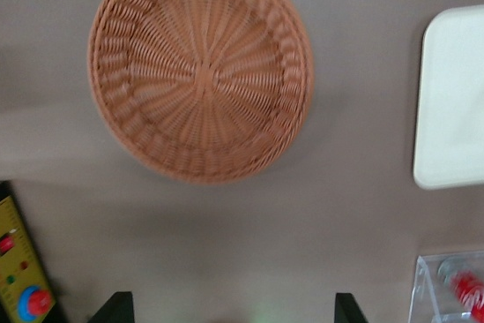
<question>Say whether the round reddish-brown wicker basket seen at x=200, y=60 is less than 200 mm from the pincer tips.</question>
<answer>No.</answer>
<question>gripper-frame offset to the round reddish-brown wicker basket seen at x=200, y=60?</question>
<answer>Left: 72 mm, up: 176 mm, forward: 348 mm.</answer>
